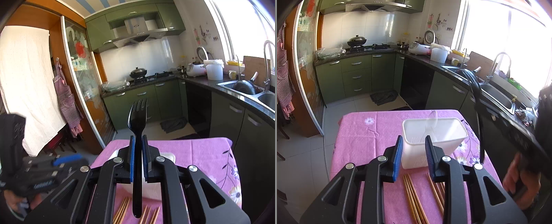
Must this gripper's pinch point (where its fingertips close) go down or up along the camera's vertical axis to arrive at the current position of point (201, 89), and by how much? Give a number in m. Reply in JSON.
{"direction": "up", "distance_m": 0.285}

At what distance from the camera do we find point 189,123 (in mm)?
1661

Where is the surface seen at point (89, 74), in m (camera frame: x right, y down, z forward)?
(-0.732, -0.618, 1.460)

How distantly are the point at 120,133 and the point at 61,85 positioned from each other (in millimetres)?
1346

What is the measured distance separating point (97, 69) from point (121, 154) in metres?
1.972

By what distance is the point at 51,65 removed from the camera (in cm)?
95.4

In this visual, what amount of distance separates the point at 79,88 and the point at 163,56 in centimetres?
171.9

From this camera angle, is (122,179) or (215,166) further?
(215,166)

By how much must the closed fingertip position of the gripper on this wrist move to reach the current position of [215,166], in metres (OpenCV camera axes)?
(0.266, 0.141, 0.124)

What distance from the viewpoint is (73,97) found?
1.135m

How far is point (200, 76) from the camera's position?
1158 mm

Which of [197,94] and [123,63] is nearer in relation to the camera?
[197,94]

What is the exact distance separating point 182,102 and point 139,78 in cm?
88.0

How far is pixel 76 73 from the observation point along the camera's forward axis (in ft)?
3.665

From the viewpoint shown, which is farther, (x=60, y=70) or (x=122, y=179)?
(x=60, y=70)

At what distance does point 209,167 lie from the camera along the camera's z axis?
25.8cm

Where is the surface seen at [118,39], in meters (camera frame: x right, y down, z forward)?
(-0.288, -1.192, 1.389)

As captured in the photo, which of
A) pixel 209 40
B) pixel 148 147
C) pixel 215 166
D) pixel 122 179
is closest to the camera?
pixel 122 179

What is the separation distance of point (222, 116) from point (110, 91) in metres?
1.644

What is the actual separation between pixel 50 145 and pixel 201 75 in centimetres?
247.7

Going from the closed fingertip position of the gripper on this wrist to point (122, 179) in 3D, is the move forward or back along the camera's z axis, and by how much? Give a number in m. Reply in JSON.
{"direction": "back", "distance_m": 0.063}

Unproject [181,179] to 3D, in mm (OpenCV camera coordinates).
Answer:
(34, 49, 63)

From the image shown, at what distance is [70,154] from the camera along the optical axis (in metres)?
1.683

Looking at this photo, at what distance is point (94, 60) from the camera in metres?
1.661

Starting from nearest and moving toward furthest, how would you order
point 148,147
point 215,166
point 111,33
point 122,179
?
point 122,179 → point 148,147 → point 215,166 → point 111,33

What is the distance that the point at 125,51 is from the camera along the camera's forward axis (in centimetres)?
187.9

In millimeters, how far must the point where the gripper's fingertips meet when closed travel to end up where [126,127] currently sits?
1869
